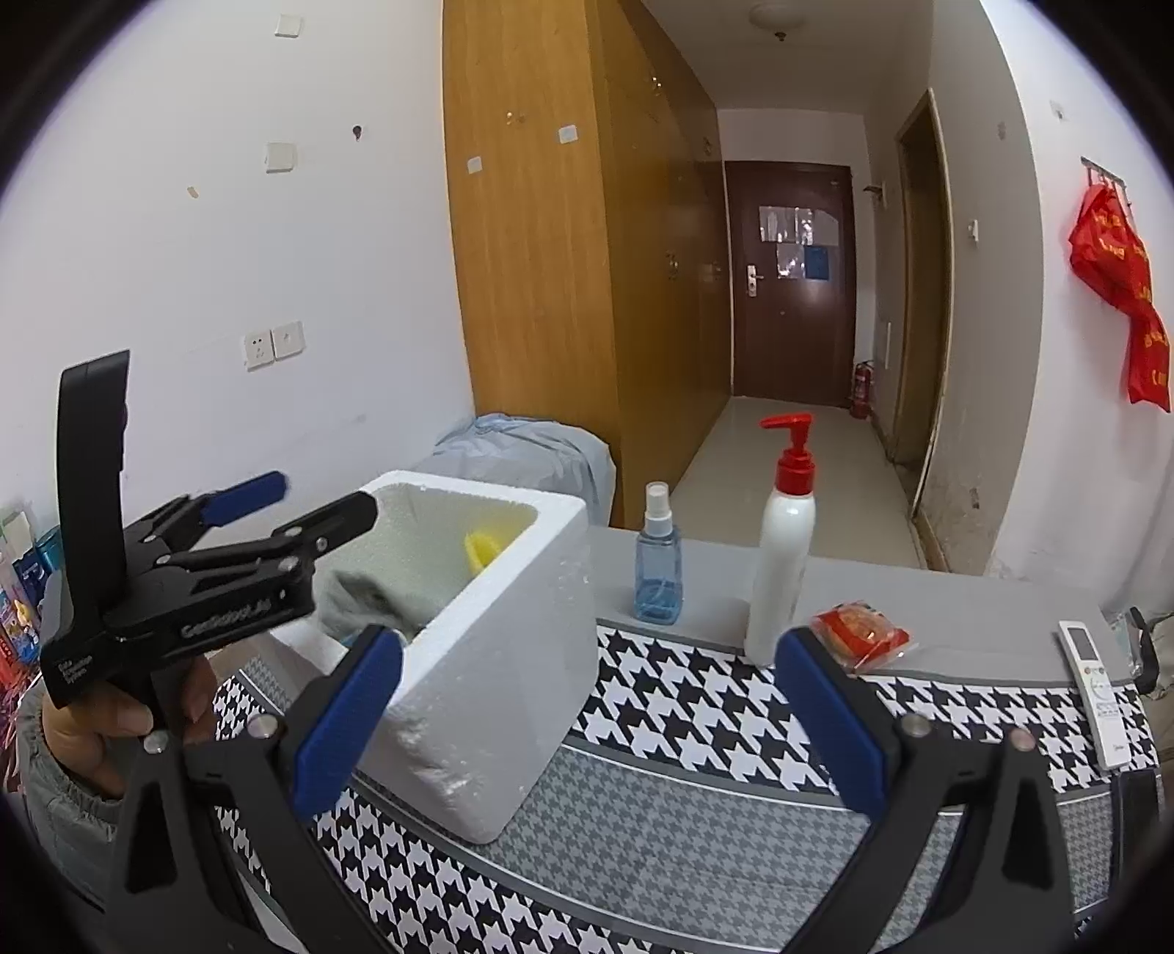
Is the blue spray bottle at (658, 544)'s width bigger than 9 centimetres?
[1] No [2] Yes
[1]
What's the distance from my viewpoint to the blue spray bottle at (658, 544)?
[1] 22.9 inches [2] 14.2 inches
[2]
